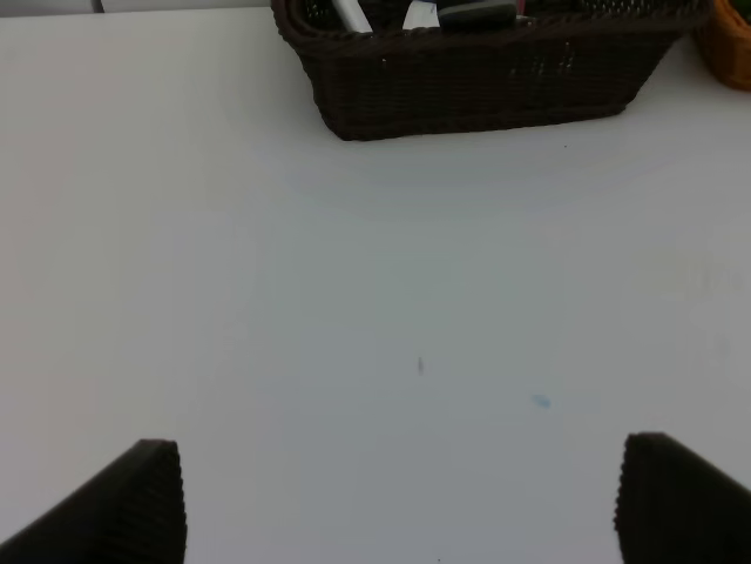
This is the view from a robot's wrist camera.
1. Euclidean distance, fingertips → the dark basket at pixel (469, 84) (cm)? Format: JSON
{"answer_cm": 37.5}
